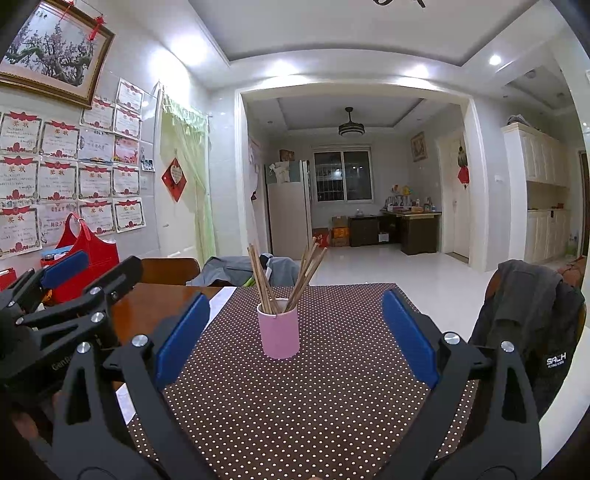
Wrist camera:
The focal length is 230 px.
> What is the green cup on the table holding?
The cup on the table is pink, not green, and it holds thin wooden sticks.
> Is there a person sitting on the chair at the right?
No, nobody is sitting there.
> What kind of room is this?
A dining area in a home
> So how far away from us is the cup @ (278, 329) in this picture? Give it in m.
The depth is 0.40 meters.
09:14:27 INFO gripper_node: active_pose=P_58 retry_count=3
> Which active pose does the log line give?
The log line gives the active pose as P_58.
